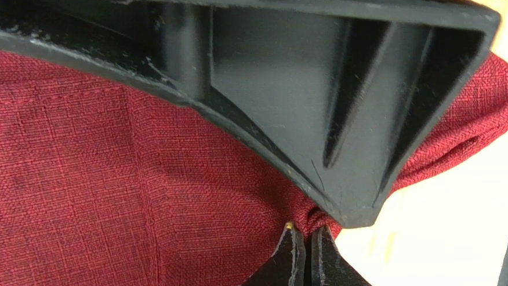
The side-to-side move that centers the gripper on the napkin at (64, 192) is four inches left.
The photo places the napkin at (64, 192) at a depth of six inches.
